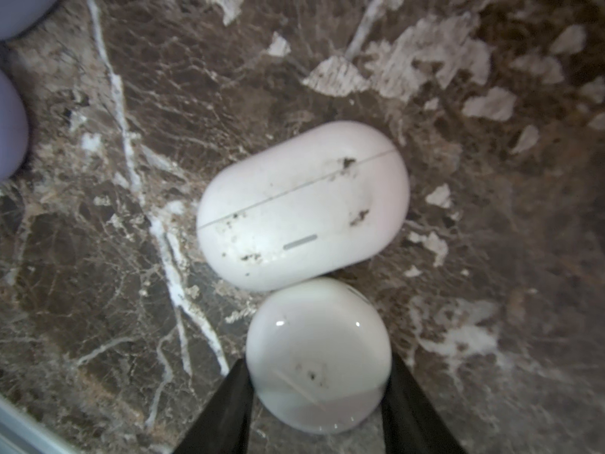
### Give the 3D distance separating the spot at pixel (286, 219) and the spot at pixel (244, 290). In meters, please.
Around 0.042 m, point to point.

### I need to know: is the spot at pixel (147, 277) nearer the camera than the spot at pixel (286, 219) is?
No.

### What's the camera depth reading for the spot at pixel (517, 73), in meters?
I'd estimate 0.078 m.

